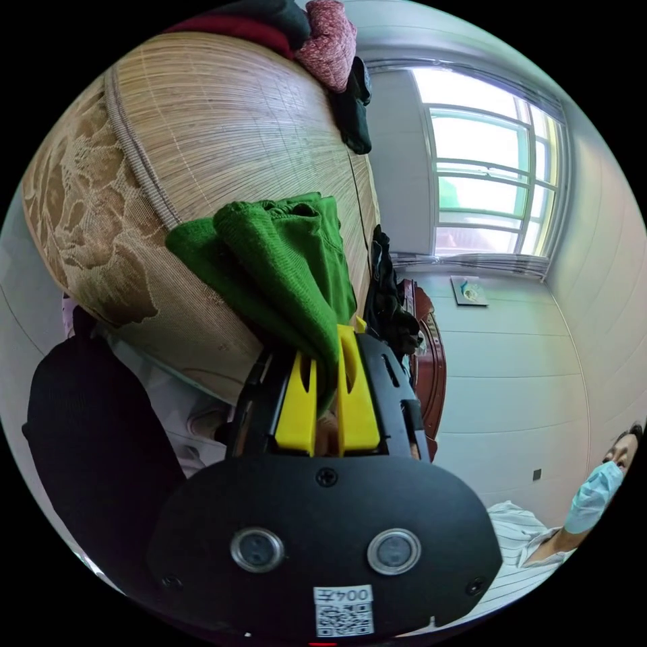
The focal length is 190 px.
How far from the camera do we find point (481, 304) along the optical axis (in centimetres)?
275.6

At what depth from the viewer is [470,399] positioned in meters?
2.055

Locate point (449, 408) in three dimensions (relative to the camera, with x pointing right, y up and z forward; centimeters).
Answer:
(163.5, -104.3, 210.6)

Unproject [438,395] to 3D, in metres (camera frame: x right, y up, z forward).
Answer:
(1.437, -0.846, 2.137)

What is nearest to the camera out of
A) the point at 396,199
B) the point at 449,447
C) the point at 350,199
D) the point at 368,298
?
the point at 350,199

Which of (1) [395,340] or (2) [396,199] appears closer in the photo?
(1) [395,340]

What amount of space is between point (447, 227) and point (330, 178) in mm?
3456

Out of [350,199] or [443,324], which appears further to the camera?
[443,324]

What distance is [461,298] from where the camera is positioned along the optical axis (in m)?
2.964

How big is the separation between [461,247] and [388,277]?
9.861ft

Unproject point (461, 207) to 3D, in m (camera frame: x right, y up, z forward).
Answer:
(2.397, 2.189, 2.451)

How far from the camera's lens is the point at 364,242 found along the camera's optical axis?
1158mm

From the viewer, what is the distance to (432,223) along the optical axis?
2.803 metres

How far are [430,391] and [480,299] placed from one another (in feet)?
6.973

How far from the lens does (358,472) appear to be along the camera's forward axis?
4.7 cm

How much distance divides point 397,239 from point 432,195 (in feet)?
3.585

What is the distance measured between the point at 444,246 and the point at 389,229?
120.4 cm

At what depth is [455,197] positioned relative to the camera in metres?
2.341

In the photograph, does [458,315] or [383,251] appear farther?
[458,315]

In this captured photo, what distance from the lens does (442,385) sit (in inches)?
86.38

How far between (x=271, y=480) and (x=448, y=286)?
408.2 cm

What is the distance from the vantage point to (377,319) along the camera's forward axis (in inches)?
53.54

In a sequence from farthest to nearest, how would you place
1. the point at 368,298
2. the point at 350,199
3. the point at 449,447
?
the point at 449,447 > the point at 368,298 > the point at 350,199
